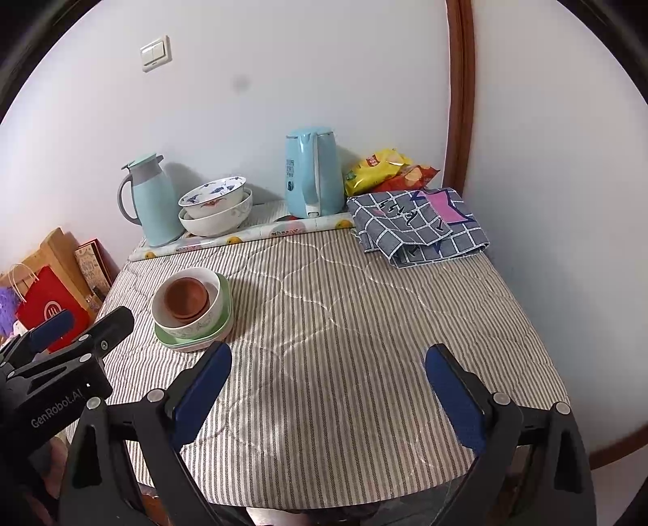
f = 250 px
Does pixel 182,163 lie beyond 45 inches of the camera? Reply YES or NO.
NO.
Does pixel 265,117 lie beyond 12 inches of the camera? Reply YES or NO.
YES.
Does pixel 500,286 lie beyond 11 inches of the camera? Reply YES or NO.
YES.
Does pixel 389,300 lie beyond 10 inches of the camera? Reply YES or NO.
YES.
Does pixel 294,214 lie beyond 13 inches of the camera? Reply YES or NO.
YES.
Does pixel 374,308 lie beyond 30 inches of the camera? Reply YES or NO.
NO.
